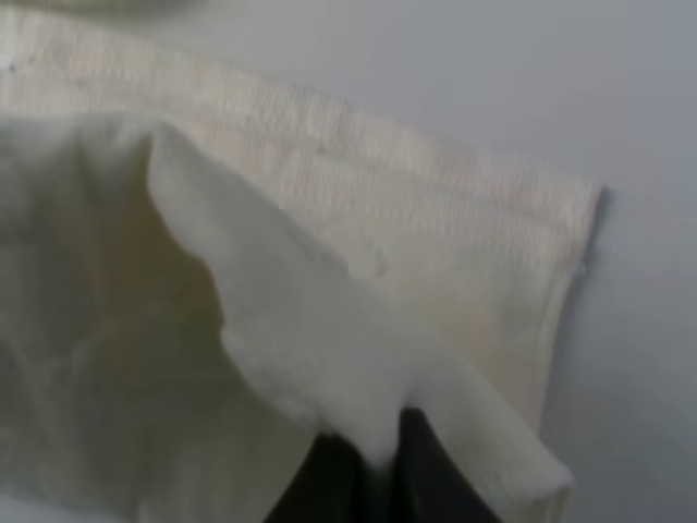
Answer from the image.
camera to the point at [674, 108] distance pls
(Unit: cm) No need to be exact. about 22 centimetres
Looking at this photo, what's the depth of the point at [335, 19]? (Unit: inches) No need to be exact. about 8 inches
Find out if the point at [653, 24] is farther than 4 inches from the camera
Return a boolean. true
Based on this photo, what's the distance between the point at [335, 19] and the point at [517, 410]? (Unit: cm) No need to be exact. about 14 centimetres
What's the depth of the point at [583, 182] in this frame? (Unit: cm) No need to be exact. about 21 centimetres
